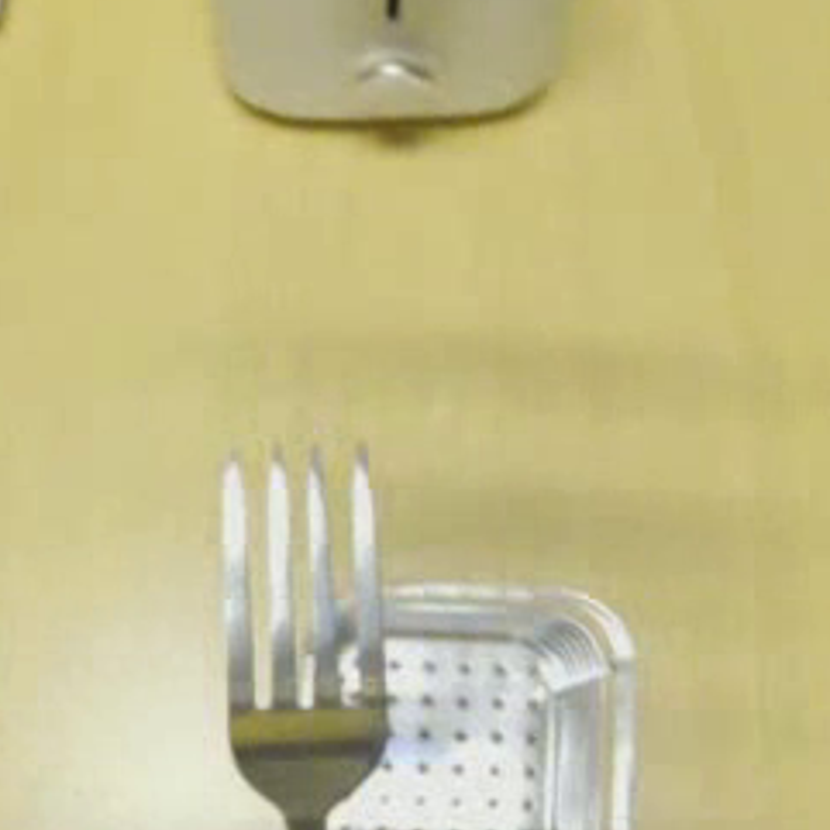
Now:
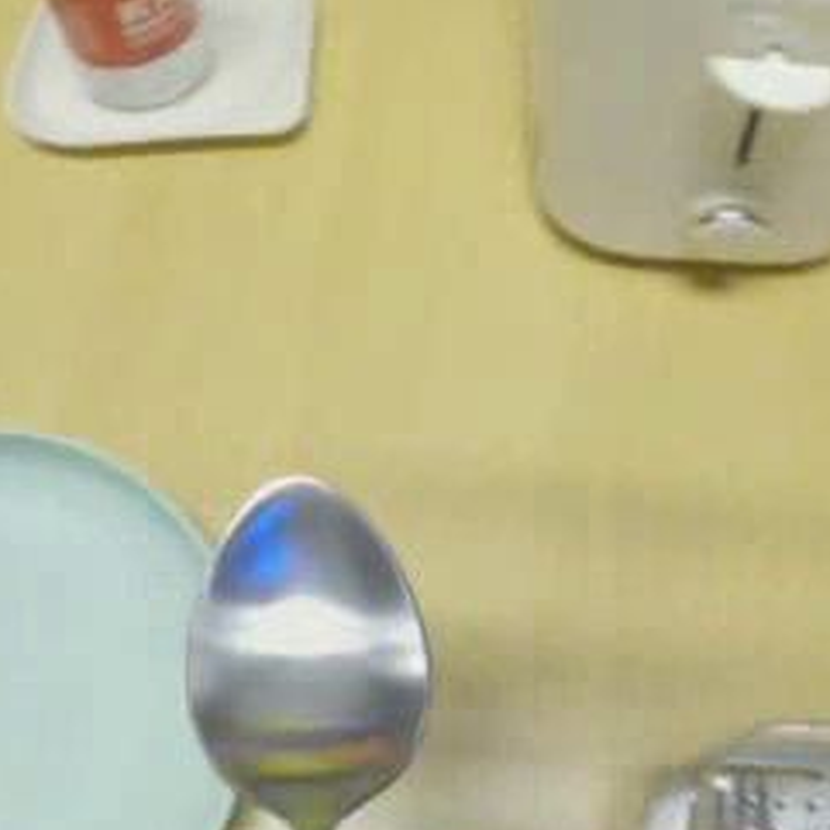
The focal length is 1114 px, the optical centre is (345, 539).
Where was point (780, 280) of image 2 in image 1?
[469, 132]
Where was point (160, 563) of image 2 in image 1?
out of view
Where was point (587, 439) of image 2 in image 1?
[258, 309]
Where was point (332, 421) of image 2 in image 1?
[19, 315]
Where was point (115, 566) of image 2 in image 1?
out of view
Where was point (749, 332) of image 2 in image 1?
[436, 186]
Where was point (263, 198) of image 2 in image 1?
out of view
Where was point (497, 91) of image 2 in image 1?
out of view
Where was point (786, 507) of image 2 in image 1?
[470, 365]
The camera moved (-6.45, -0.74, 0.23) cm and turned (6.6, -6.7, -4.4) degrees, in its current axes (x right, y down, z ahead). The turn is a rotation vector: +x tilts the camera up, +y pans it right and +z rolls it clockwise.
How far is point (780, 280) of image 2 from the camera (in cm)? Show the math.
Same point in image 1: (469, 132)
Lens distortion: too large to triangulate
Depth by eye ≈ 40.0 cm
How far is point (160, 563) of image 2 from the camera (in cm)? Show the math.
Same point in image 1: out of view, so can't triangulate
Depth by eye ≈ 36.0 cm
